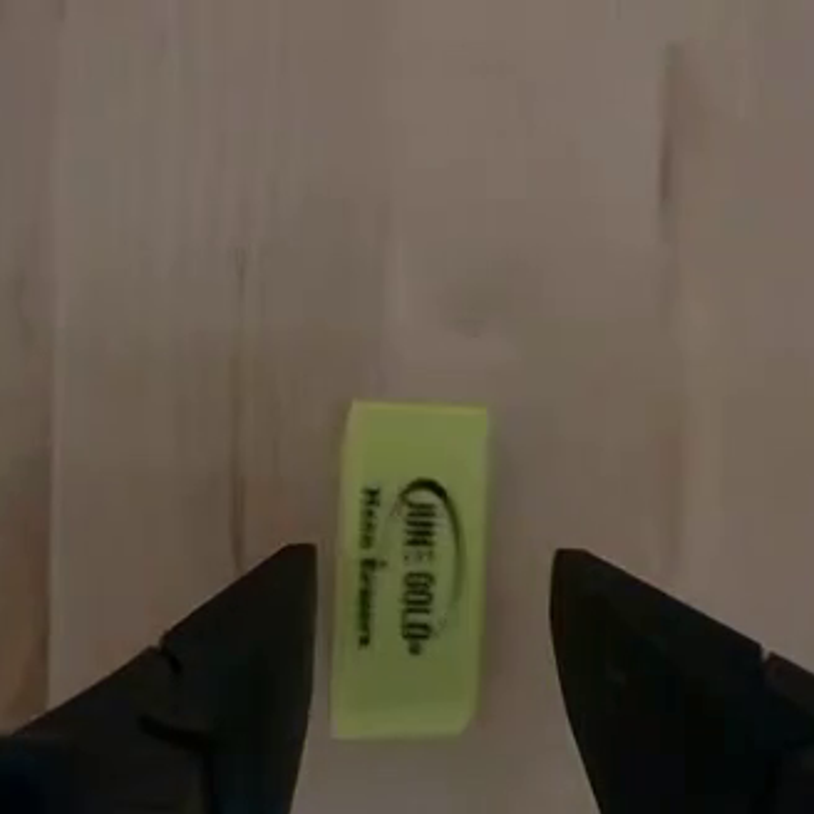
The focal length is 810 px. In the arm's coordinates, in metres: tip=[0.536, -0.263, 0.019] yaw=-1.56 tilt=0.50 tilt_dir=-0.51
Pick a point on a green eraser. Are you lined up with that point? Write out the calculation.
Green eraser: at (413, 475)
Spot straight below the gripper: (418, 586)
Gap right in the picture ≈ -0.001 m
Gap up in the picture ≈ 0.017 m
Picture right, in the arm's axes = (cos(yaw), sin(yaw)) = (cos(-1.56), sin(-1.56)) = (0.011, -1.000)
Picture up, in the arm's axes = (-sin(yaw), cos(yaw)) = (1.000, 0.011)
Move = gap right × picture right + gap up × picture up = -0.001 × (0.011, -1.000) + 0.017 × (1.000, 0.011) = (0.017, 0.001) m
New position = tip + move = (0.536, -0.263) + (0.017, 0.001) = (0.553, -0.262) m
Distance to move = √(0.017² + 0.001²) = 0.017 m
Lined up (within 0.02 m)? 0.017 < 0.02, so yes
